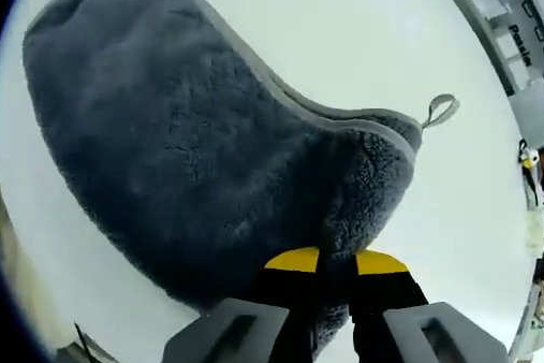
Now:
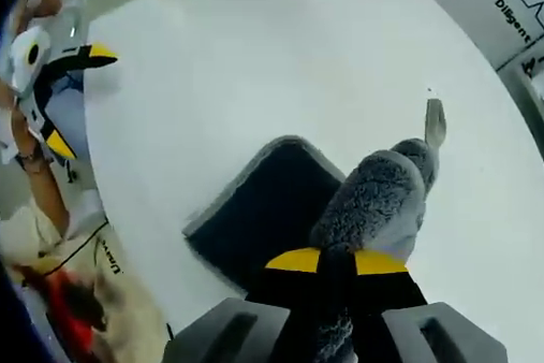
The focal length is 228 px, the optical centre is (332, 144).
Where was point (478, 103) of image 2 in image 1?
out of view
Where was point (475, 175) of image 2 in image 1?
[383, 8]
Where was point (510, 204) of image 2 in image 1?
[446, 63]
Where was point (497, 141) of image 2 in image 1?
[418, 0]
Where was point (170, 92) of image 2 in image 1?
out of view
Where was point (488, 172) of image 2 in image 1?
[405, 15]
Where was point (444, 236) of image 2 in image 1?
[330, 48]
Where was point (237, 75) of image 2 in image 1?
out of view
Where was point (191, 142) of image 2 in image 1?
out of view
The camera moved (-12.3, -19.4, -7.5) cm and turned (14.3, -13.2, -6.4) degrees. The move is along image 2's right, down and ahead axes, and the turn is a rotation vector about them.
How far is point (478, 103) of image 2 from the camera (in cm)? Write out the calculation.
In image 1: out of view, so can't triangulate
Depth by eye ≈ 53.9 cm
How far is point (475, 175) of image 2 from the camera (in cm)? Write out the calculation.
In image 1: (383, 8)
Lens distortion: too large to triangulate
Depth by eye ≈ 41.3 cm
